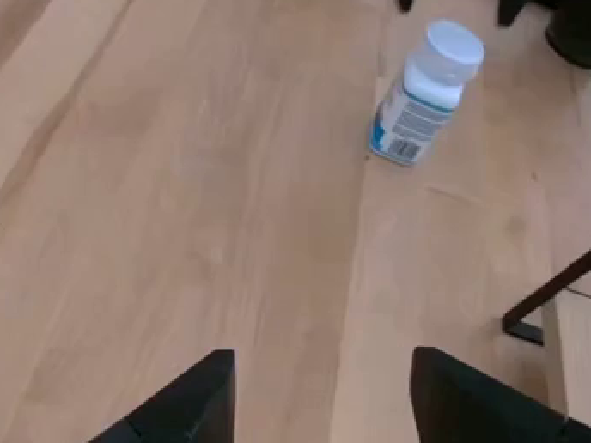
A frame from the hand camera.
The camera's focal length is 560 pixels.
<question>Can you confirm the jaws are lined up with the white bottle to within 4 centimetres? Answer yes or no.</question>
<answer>No.</answer>
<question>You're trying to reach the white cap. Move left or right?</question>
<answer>right</answer>
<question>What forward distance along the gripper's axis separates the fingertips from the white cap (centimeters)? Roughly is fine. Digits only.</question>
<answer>25</answer>
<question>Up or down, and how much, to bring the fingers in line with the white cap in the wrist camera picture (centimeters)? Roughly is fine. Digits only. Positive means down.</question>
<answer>-7</answer>
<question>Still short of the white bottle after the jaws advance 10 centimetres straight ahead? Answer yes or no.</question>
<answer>Yes.</answer>
